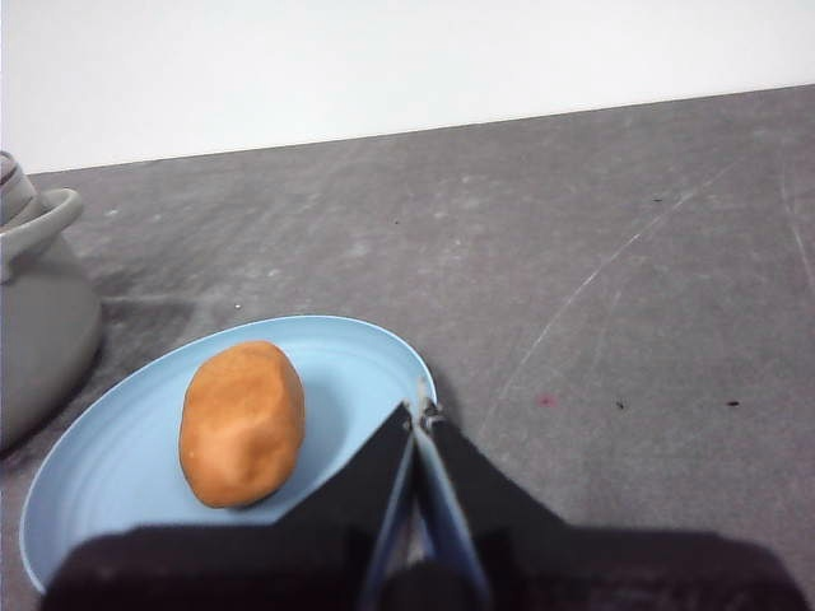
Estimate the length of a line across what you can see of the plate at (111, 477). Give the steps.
True size ≈ 20.1 cm
Opposite edges: (30, 491), (428, 373)
Size in the image = √((428 − 30)² + (491 − 373)²) = 415 px
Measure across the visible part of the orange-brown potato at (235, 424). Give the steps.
True size ≈ 5.3 cm
Opposite edges: (181, 424), (303, 424)
Size in the image = 303 − 181 = 122 px
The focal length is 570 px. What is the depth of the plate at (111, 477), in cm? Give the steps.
Distance from the camera = focal length × true size / size in the image = 570 × 20.1 / 415 = 27.6 cm
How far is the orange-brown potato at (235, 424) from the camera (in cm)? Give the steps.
Distance from the camera = focal length × true size / size in the image = 570 × 5.3 / 122 = 24.8 cm
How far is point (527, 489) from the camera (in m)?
0.261
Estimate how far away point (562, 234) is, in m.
0.455
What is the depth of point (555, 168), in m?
0.570
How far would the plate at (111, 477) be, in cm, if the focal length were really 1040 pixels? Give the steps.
Distance from the camera = focal length × true size / size in the image = 1040 × 20.1 / 415 = 50.4 cm
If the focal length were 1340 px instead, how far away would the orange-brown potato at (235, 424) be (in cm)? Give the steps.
Distance from the camera = focal length × true size / size in the image = 1340 × 5.3 / 122 = 58.2 cm
